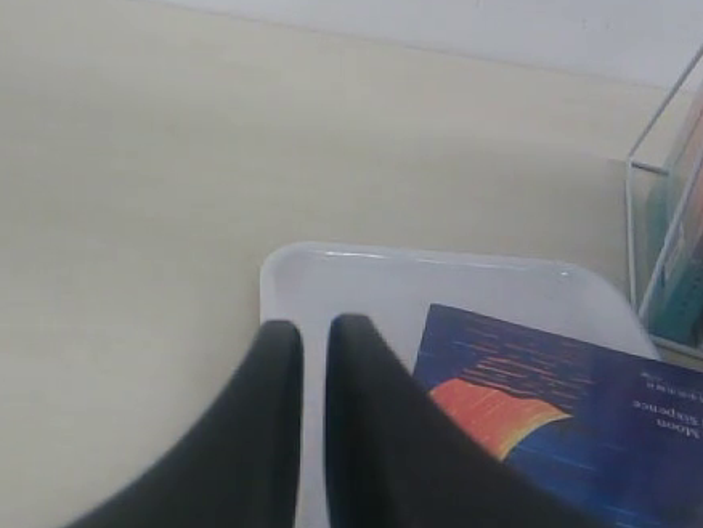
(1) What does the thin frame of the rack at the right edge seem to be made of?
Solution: Metal wire
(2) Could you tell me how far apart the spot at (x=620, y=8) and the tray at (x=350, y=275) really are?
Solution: 0.384 m
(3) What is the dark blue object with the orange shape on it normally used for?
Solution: It is a book, which is normally used for reading.
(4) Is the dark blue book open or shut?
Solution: The dark blue book is shut.
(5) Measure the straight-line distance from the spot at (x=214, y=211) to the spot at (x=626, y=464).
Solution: 0.244 m
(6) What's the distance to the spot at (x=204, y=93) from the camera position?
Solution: 0.542 m
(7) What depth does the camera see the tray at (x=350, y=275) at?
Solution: 0.417 m
